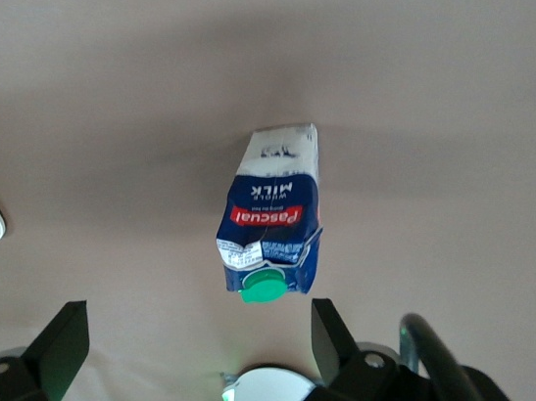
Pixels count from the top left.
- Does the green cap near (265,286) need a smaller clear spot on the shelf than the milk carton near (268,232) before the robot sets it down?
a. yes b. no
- a
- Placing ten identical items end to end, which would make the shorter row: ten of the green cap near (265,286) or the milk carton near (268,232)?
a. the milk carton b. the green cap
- b
